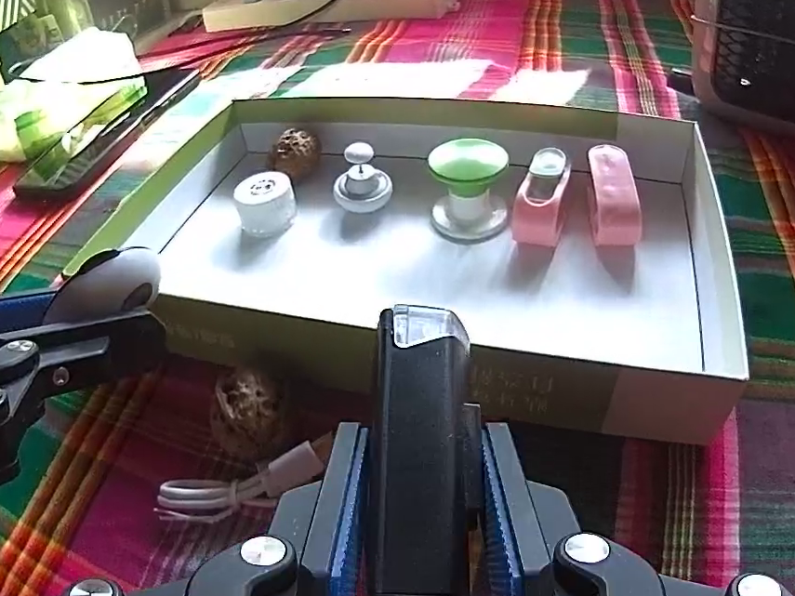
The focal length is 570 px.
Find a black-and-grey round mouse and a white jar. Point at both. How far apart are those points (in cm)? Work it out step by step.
Black-and-grey round mouse: at (109, 281), depth ≈ 14.4 cm
White jar: at (265, 203), depth ≈ 24.5 cm
Difference in the image plane ≈ 4.2 cm
Depth difference = 24.5 - 14.4 = 10.1 cm
Straight-line distance = √(difference in the image plane² + depth difference²) = √(4.2² + 10.1²) = 10.9 cm
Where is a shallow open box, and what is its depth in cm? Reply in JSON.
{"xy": [718, 324], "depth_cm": 17.2}
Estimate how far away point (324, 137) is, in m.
0.293
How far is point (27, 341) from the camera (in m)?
0.118
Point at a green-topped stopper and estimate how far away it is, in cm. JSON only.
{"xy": [466, 189], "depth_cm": 23.1}
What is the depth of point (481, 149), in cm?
23.5
